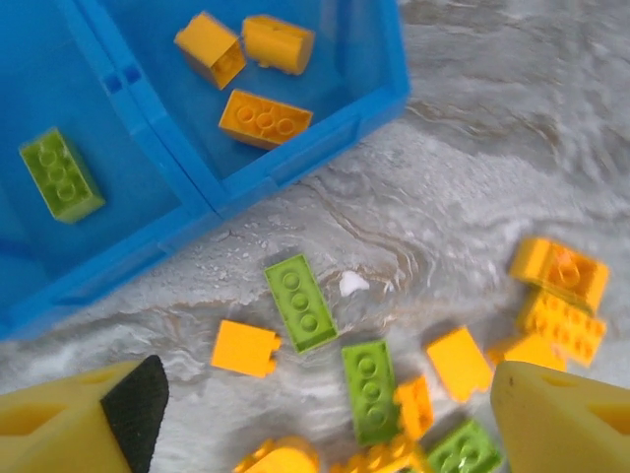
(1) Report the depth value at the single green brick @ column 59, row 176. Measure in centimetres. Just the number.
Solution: 28.7
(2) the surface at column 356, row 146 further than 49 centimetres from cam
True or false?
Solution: false
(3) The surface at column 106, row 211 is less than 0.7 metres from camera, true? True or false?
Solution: true
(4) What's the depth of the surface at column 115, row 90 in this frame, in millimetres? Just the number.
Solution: 202
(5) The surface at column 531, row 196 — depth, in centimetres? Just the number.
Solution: 29.7
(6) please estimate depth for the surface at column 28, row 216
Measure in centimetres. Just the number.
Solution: 29.9
